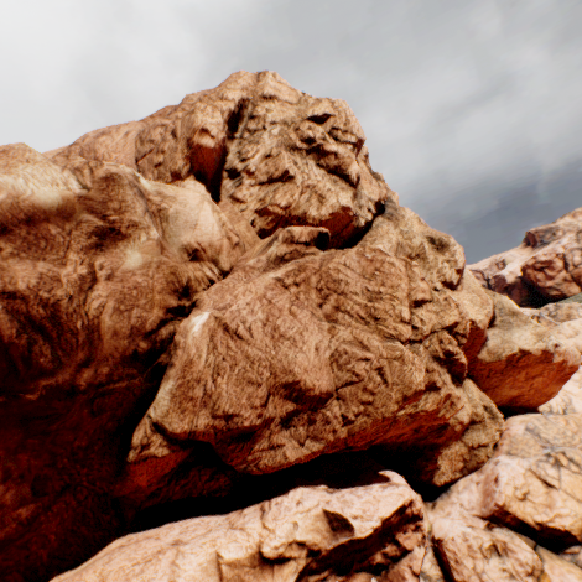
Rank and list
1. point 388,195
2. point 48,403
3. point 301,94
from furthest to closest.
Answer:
point 388,195 → point 301,94 → point 48,403

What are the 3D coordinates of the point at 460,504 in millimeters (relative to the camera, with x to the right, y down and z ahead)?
(8388, 10599, 18912)

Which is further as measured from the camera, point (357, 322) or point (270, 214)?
point (270, 214)

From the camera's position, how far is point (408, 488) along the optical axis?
1655 cm

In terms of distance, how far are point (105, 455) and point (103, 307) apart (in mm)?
5652

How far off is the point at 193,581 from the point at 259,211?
16.3 m

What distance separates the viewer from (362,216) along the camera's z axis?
22259mm

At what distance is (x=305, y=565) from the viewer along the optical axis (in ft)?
44.3

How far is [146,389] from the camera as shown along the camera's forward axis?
1426 cm

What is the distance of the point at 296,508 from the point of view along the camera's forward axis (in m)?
14.0

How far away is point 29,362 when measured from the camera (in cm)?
1020

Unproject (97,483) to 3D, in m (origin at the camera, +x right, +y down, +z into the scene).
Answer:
(-7.13, 7.10, 14.26)

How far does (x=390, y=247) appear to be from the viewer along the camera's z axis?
21.5 m

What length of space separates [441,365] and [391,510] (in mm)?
6528

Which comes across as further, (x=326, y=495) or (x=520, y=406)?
(x=520, y=406)

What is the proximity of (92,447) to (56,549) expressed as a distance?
3896 mm

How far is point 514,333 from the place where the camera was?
68.9 feet

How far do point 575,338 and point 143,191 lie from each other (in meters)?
39.5

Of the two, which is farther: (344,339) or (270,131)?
(270,131)

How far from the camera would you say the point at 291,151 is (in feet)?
72.8

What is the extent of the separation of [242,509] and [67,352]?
915cm

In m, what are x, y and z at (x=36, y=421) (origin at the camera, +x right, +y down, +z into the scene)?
(-7.06, 3.64, 10.88)

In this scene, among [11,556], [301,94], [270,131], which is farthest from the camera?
[301,94]
